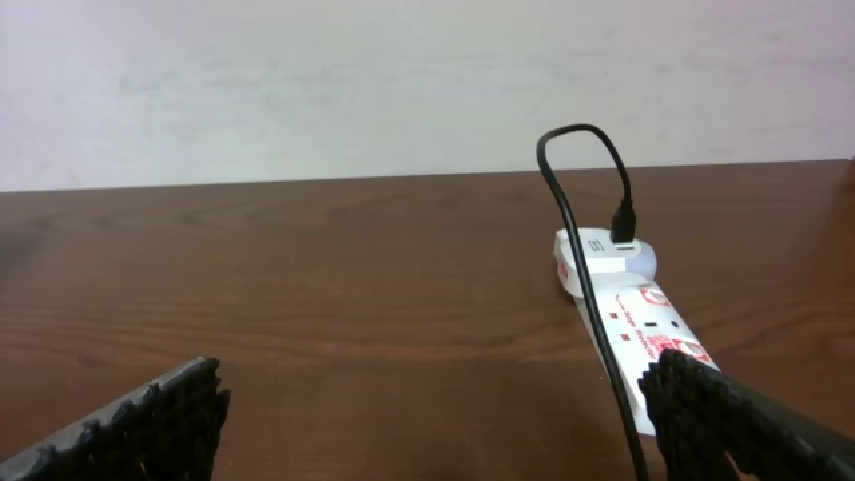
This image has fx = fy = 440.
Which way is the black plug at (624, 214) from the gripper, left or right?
right
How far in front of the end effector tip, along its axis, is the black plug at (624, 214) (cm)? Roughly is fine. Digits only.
24
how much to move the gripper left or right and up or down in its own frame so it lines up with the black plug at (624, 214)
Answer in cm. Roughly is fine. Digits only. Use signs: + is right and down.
(15, 5)
